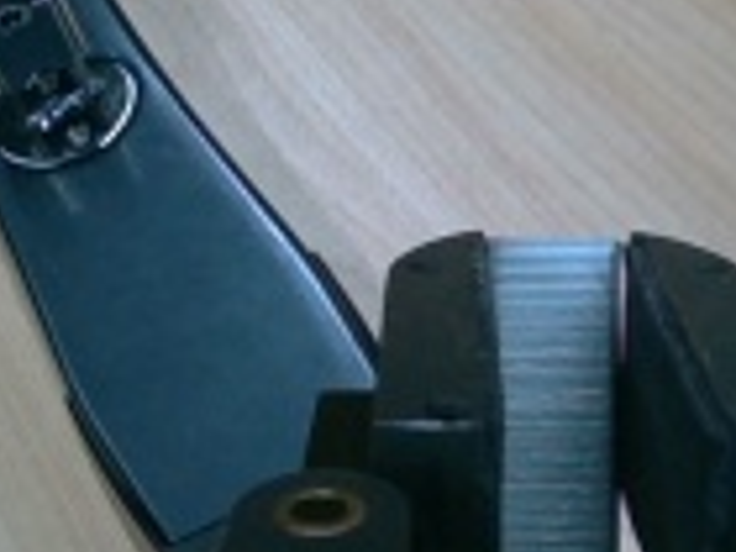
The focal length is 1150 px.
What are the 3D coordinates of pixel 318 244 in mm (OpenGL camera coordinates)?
(-9, 6, -224)

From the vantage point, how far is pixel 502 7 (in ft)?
0.798

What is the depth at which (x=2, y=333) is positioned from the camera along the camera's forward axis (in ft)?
0.726

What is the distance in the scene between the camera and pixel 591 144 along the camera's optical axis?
22.8 cm

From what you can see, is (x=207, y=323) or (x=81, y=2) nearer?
(x=207, y=323)

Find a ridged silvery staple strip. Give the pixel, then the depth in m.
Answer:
(559,428), 0.105 m

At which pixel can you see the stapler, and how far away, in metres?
(144, 260), 0.210 metres

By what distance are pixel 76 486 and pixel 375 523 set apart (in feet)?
0.492

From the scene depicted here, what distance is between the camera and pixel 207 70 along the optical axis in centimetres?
24.2

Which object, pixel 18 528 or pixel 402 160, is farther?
pixel 402 160

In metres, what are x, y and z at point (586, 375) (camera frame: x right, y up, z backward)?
(0.021, -0.009, -0.106)

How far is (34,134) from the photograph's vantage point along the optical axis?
0.218 meters

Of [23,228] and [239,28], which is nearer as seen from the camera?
[23,228]

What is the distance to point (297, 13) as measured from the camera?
246mm

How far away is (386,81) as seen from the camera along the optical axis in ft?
0.779

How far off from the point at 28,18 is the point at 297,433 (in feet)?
0.273

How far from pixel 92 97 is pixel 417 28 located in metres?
0.069

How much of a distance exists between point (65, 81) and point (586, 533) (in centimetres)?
15.1

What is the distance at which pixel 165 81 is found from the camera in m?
0.224
